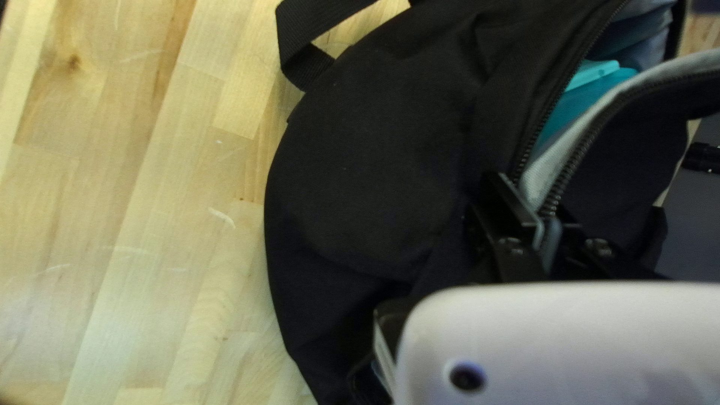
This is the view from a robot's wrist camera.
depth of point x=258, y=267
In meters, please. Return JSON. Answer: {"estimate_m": 0.279}
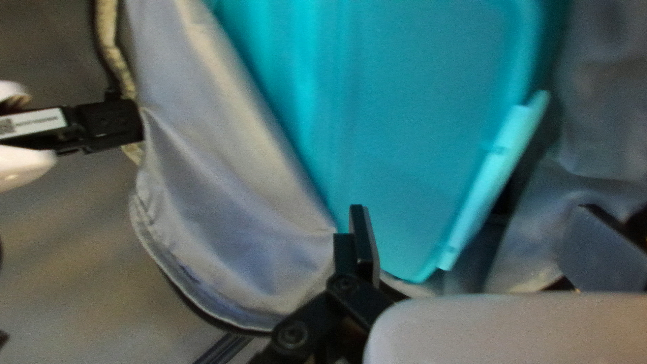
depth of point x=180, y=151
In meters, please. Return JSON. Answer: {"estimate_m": 0.252}
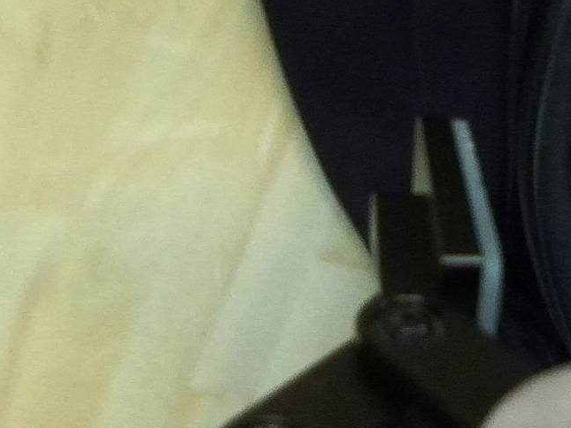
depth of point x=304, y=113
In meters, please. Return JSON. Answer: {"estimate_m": 0.275}
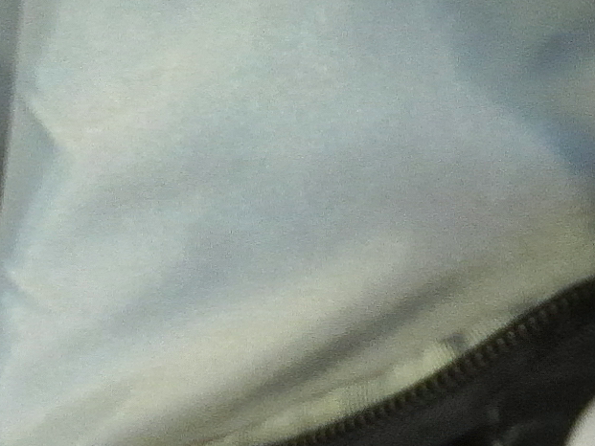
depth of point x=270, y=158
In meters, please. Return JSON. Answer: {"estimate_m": 0.146}
